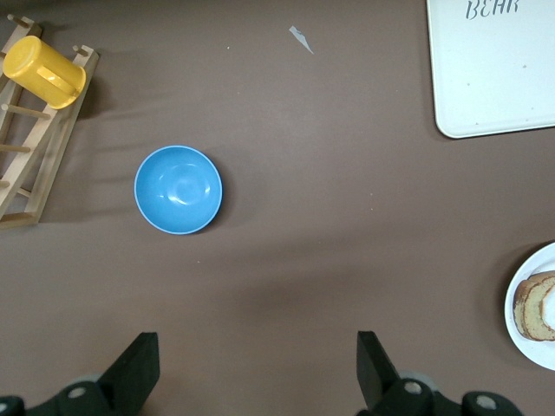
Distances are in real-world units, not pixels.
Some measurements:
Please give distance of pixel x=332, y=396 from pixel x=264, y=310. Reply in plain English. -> 19.6 centimetres
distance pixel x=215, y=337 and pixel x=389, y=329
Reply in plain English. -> Around 30.1 centimetres, point to point.
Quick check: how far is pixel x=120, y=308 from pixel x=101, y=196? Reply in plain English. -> The distance is about 19.7 centimetres.
